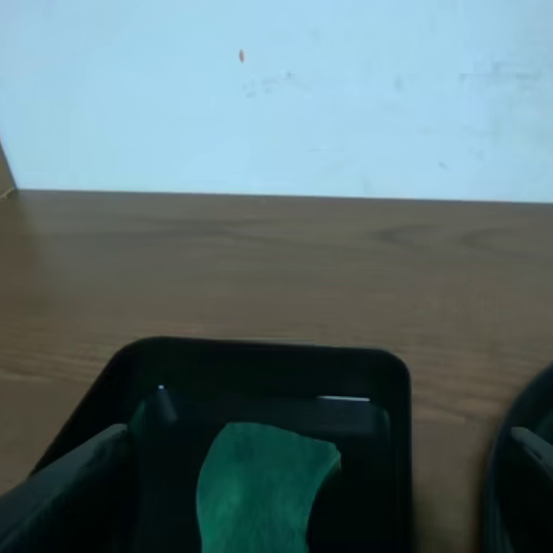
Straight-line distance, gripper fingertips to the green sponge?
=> 171 millimetres
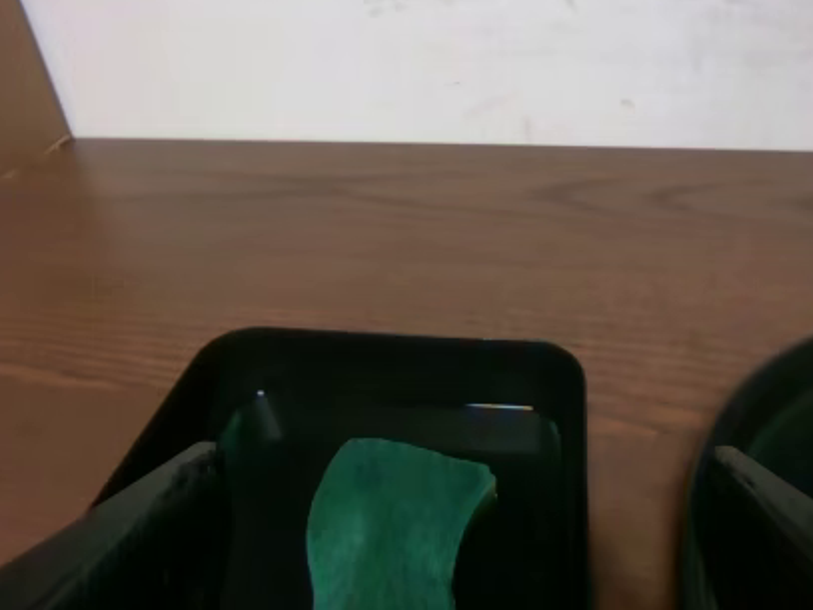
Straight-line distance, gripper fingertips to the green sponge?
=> 170 millimetres
